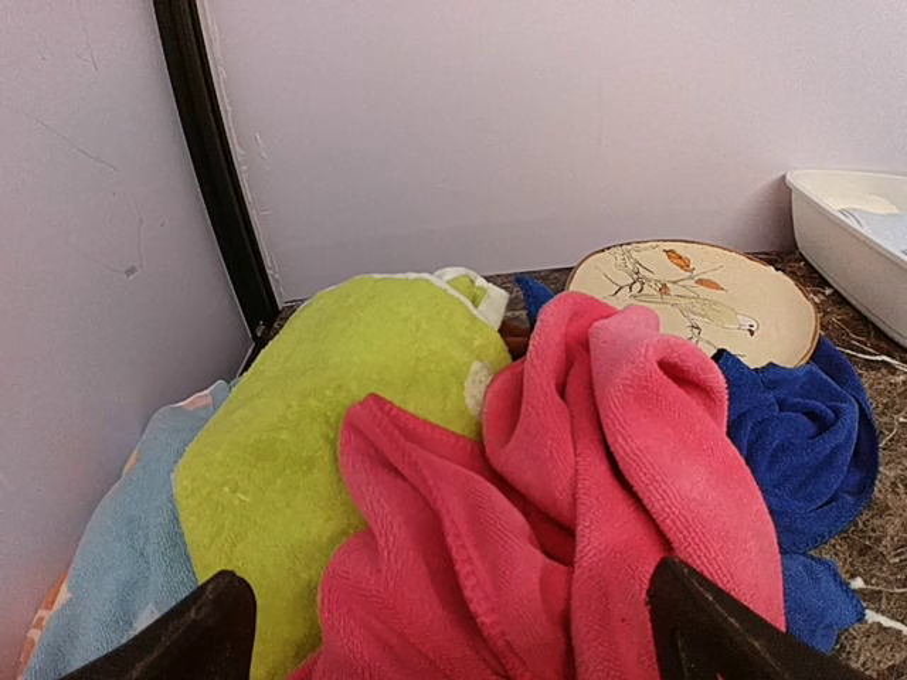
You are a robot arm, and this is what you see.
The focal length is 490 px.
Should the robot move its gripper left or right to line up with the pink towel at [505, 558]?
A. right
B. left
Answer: A. right
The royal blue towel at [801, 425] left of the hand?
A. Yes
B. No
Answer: B. No
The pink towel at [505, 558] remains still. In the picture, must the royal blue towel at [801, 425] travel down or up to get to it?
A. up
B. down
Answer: B. down
